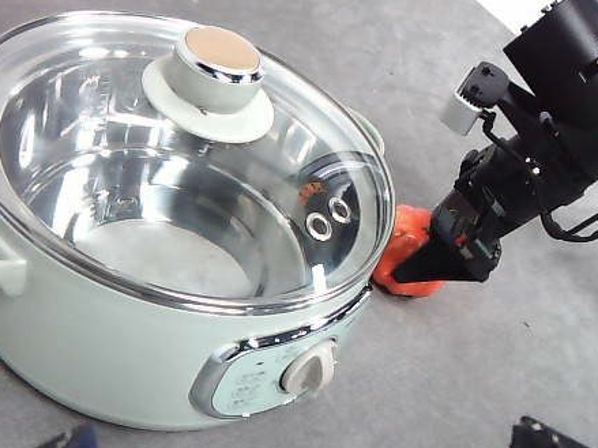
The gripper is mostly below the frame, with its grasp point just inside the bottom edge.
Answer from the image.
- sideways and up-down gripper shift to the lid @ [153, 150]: 11 cm to the left / 3 cm up
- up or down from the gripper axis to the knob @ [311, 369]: down
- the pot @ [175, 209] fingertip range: 37 cm
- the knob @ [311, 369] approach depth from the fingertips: 20 cm
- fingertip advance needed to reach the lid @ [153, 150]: 33 cm
